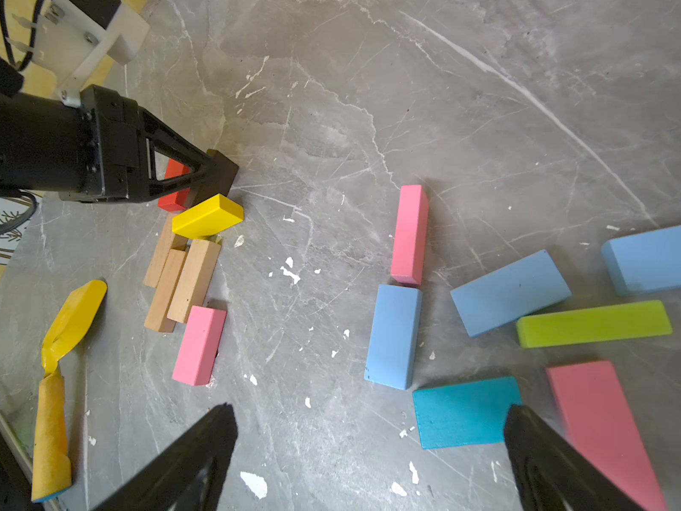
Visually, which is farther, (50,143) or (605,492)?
(50,143)

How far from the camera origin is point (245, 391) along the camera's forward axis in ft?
0.79

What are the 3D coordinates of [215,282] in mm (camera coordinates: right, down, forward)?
(-119, 24, 290)

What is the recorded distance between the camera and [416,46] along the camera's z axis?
0.26 metres

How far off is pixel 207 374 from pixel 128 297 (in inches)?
6.16

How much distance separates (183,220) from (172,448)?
0.25 metres

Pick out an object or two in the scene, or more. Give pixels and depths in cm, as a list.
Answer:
- teal block [464,411]: 15.6 cm
- green block [592,322]: 13.2 cm

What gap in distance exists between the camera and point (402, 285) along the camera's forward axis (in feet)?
0.68

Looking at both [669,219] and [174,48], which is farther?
[174,48]

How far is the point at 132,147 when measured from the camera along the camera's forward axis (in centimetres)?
22.6

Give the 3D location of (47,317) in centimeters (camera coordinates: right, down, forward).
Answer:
(-37.4, 7.4, 40.2)

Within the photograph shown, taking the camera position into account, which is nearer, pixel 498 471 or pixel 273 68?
pixel 498 471

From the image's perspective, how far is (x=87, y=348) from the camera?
34.8cm

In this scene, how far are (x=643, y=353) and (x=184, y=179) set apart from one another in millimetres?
368

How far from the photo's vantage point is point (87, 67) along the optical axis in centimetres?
20.0

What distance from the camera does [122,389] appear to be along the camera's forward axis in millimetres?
305

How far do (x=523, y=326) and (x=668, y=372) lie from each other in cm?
7.6

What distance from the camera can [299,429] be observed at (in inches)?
8.38
